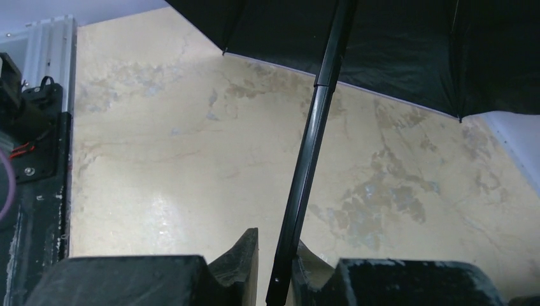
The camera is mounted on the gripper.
pixel <151, 78> camera depth:
53.3 centimetres
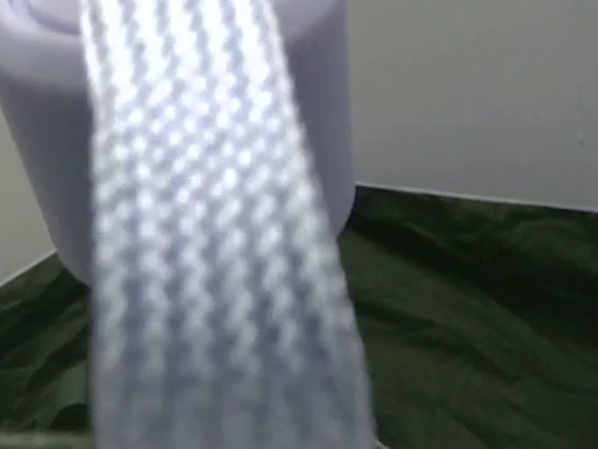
pixel <555, 321> camera depth:
55.1 centimetres
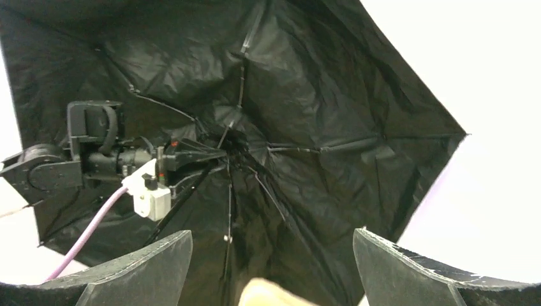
pixel <413, 46> camera depth:
50.8 centimetres
